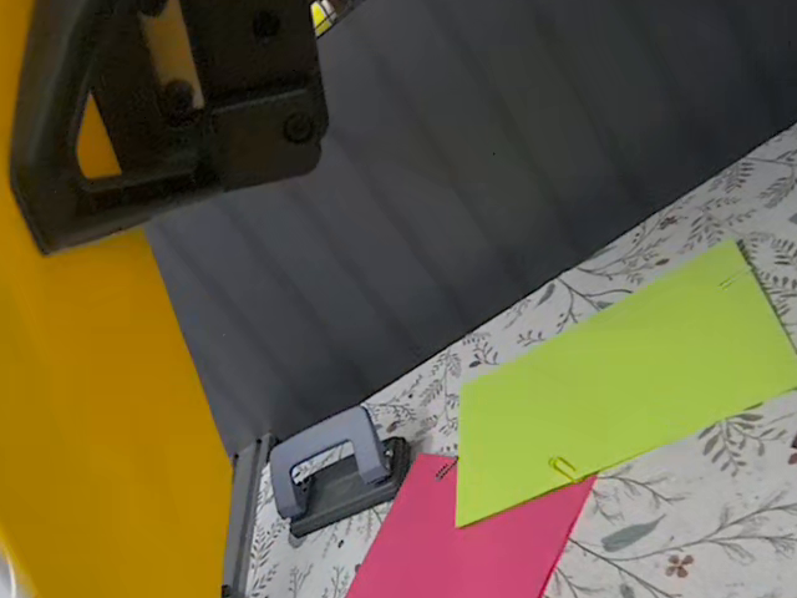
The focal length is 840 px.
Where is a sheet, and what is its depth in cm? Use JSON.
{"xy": [681, 355], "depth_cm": 50.7}
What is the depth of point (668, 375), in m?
0.504
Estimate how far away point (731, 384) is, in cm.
46.6
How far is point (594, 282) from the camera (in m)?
0.625
